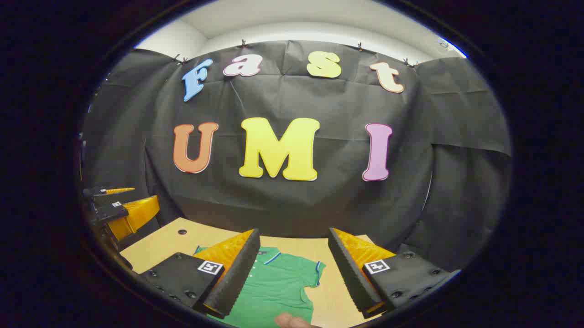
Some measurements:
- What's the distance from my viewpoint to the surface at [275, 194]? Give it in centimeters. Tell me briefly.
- Close to 65.4 cm.
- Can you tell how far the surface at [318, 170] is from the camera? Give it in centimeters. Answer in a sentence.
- I'd estimate 64.7 cm.
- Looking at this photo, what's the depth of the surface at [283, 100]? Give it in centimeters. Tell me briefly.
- Somewhere near 65.0 cm.
